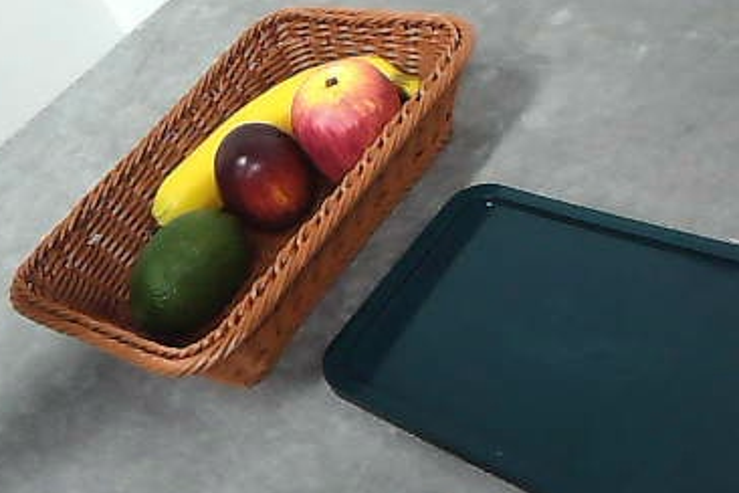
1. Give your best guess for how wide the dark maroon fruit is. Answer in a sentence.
My estimate is 0.058m.
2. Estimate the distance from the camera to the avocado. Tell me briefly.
Close to 0.516m.
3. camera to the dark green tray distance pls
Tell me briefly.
0.431m, roughly.
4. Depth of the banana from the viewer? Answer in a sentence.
Its depth is about 0.578m.
